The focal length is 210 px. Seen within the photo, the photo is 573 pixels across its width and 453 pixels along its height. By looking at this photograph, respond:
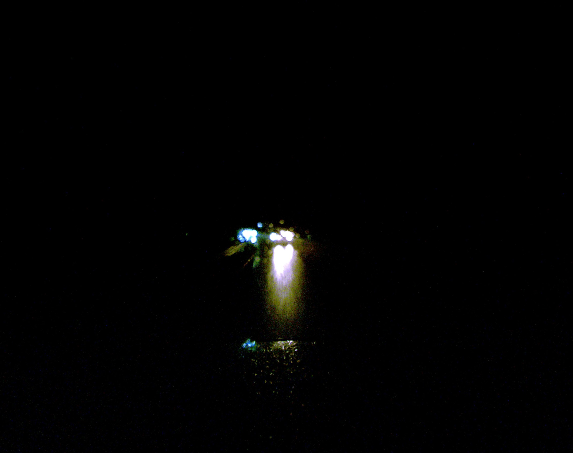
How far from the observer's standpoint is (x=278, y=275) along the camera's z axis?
25.4ft

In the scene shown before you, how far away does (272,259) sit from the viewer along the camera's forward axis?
12.0m

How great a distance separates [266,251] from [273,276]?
8.96 meters

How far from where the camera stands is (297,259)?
1151 cm

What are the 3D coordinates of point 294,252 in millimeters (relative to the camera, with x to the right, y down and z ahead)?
(568, 1801, 14637)

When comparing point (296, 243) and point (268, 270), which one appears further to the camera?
point (296, 243)

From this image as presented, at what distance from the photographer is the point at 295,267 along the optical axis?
917cm

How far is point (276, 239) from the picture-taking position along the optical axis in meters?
23.0

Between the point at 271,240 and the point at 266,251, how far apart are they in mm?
13281

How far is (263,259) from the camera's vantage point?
12020mm

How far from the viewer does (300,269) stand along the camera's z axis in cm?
873

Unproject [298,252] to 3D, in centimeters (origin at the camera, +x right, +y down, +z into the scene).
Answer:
(83, 179, 1459)

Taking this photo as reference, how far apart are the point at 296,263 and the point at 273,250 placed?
6.75 meters

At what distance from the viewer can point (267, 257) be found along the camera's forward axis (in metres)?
12.8

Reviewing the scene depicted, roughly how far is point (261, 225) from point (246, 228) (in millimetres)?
16491

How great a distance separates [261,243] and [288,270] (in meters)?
17.1

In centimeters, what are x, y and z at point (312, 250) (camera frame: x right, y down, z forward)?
(190, 178, 1573)

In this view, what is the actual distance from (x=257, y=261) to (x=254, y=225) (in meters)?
55.5

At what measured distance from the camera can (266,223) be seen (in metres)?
59.7
